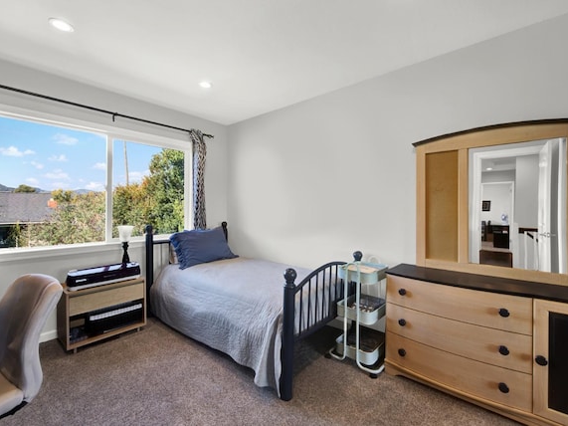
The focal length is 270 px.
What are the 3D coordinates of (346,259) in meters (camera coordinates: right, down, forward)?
(0.65, 0.48, 2.82)

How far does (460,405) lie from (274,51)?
2.86 metres

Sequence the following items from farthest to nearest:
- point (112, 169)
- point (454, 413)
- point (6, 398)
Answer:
point (112, 169) > point (454, 413) > point (6, 398)

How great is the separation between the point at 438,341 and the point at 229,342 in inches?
60.6

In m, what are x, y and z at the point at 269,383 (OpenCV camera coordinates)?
(-0.10, 1.17, 1.88)

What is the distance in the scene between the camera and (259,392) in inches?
75.5

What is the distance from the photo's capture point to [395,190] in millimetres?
2488

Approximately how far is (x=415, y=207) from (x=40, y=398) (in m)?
3.08

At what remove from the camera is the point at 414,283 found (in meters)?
1.96

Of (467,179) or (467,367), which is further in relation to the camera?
(467,179)

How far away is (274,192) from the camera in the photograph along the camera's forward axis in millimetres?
3487

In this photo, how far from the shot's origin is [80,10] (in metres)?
1.75

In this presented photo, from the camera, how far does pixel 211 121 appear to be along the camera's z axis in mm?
3914

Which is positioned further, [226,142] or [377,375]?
[226,142]

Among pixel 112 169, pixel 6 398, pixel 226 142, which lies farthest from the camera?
pixel 226 142

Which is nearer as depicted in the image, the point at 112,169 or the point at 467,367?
the point at 467,367

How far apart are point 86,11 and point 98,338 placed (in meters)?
2.58

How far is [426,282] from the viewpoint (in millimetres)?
1902

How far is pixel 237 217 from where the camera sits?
3918 mm

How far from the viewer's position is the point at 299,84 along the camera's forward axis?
8.99ft

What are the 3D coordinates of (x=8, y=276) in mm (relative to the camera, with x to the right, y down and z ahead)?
(-2399, 549, 2393)

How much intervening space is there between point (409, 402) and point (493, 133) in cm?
197

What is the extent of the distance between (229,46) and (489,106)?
204 cm
